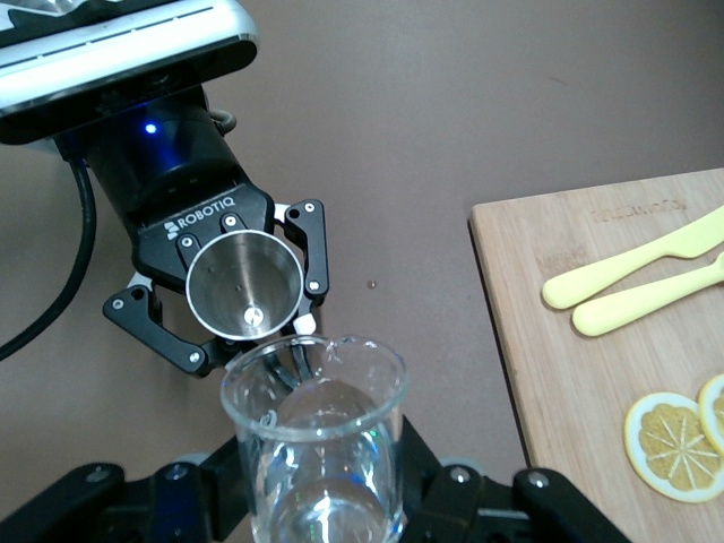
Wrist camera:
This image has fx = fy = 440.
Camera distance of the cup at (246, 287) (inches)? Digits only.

7.3

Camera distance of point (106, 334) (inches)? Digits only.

12.9

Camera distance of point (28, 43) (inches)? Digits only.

6.0

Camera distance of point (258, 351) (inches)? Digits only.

5.4

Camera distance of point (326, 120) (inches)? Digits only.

15.5

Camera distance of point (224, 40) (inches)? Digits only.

6.7

